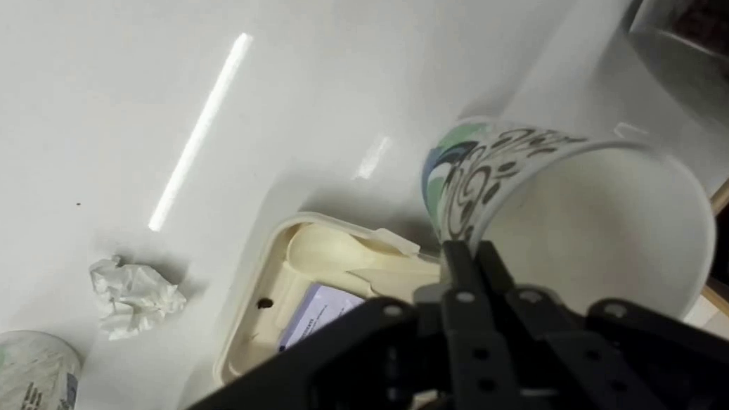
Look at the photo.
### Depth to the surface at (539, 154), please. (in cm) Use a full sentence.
The z-distance from the camera to the surface at (539, 154) is 17.1 centimeters.

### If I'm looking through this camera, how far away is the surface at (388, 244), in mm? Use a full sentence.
The surface at (388, 244) is at a depth of 316 millimeters.

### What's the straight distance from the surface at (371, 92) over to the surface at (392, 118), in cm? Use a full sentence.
distance from the surface at (371, 92) to the surface at (392, 118) is roughly 2.1 centimeters

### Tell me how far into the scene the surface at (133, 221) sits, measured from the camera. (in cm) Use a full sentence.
In camera coordinates, the surface at (133, 221) has a depth of 29.9 centimeters.

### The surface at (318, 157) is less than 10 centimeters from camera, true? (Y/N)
N.

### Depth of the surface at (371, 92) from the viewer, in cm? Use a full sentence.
The depth of the surface at (371, 92) is 29.2 centimeters.

